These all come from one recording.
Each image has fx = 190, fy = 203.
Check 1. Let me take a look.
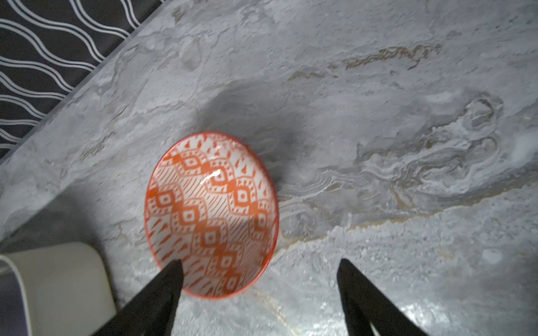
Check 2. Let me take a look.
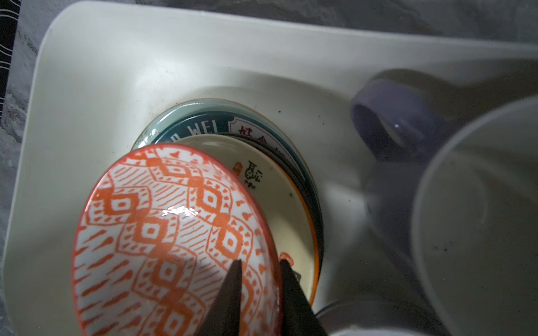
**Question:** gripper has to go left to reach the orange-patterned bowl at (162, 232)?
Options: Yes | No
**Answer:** Yes

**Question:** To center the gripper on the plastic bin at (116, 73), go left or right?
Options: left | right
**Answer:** left

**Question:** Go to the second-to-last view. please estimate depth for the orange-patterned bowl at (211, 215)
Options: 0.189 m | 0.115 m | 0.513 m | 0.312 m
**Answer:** 0.189 m

